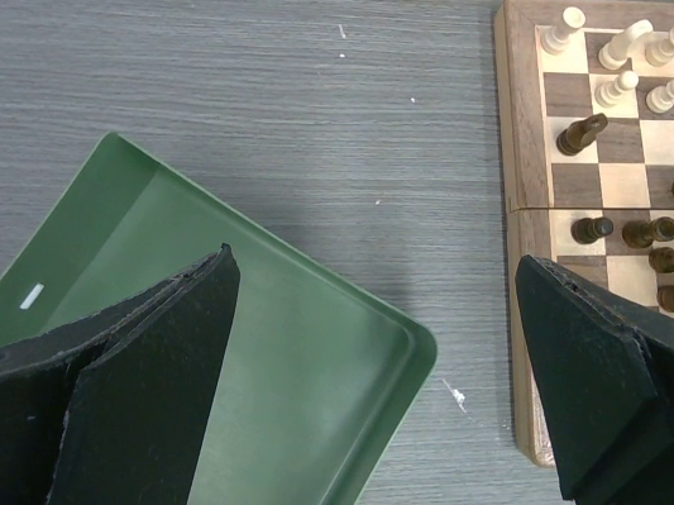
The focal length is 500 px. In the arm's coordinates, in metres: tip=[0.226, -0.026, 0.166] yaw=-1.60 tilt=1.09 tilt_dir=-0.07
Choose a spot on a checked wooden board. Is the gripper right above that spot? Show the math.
Checked wooden board: at (621, 179)
Spot straight below the gripper: (365, 283)
Error right in the image ≈ 0.157 m
Error up in the image ≈ 0.066 m
Image right, in the arm's axes = (cos(yaw), sin(yaw)) = (cos(-1.60), sin(-1.60)) = (-0.029, -1.000)
Image up, in the arm's axes = (-sin(yaw), cos(yaw)) = (1.000, -0.029)
Move = error right × image right + error up × image up = 0.157 × (-0.029, -1.000) + 0.066 × (1.000, -0.029) = (0.061, -0.159) m
Goal = tip + move = (0.226, -0.026) + (0.061, -0.159) = (0.287, -0.185) m
Distance to move = √(0.061² + (-0.159)²) = 0.170 m
Lined up (within 0.02 m)? 0.170 ≥ 0.02, so no
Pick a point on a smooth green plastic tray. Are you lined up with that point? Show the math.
Smooth green plastic tray: at (326, 365)
Spot straight below the gripper: (365, 283)
Error right in the image ≈ -0.020 m
Error up in the image ≈ -0.044 m
Image right, in the arm's axes = (cos(yaw), sin(yaw)) = (cos(-1.60), sin(-1.60)) = (-0.029, -1.000)
Image up, in the arm's axes = (-sin(yaw), cos(yaw)) = (1.000, -0.029)
Move = error right × image right + error up × image up = -0.020 × (-0.029, -1.000) + (-0.044) × (1.000, -0.029) = (-0.043, 0.021) m
Goal = tip + move = (0.226, -0.026) + (-0.043, 0.021) = (0.183, -0.005) m
Distance to move = √((-0.043)² + 0.021²) = 0.048 m
Lined up (within 0.02 m)? 0.048 ≥ 0.02, so no
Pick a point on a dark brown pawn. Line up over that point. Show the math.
Dark brown pawn: at (640, 233)
Spot straight below the gripper: (365, 283)
Error right in the image ≈ 0.157 m
Error up in the image ≈ 0.031 m
Image right, in the arm's axes = (cos(yaw), sin(yaw)) = (cos(-1.60), sin(-1.60)) = (-0.029, -1.000)
Image up, in the arm's axes = (-sin(yaw), cos(yaw)) = (1.000, -0.029)
Move = error right × image right + error up × image up = 0.157 × (-0.029, -1.000) + 0.031 × (1.000, -0.029) = (0.026, -0.158) m
Goal = tip + move = (0.226, -0.026) + (0.026, -0.158) = (0.252, -0.184) m
Distance to move = √(0.026² + (-0.158)²) = 0.160 m
Already lined up (within 0.02 m)? 0.160 ≥ 0.02, so no
